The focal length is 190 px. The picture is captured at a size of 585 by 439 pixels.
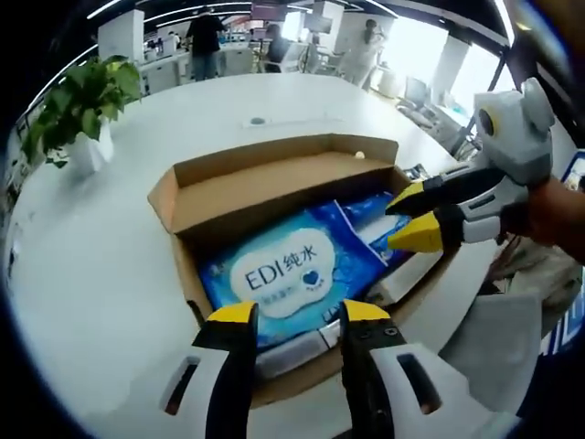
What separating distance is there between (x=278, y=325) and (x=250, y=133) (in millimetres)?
391

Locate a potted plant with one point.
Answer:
(78, 101)

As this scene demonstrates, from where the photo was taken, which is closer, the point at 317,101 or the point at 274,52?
the point at 317,101

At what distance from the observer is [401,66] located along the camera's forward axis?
9.453 feet

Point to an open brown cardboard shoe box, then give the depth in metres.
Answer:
(256, 183), 0.227 metres

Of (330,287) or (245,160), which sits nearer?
(330,287)

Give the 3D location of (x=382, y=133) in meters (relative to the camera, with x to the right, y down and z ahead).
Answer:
(0.256, -0.262, 0.519)

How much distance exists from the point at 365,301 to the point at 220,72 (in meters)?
3.16

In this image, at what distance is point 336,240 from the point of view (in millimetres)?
204

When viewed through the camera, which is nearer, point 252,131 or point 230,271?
point 230,271

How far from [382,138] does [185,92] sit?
77.9 cm

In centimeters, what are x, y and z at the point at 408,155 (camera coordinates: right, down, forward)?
(30.8, -17.9, 46.8)

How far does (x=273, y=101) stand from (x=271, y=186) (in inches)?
18.43

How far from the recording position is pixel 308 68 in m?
2.41

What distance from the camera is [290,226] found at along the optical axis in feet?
0.67

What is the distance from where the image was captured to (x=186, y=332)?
16.4 centimetres

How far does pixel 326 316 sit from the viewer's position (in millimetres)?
174

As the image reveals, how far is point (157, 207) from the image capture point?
0.13 metres

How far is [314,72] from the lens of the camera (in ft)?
8.02
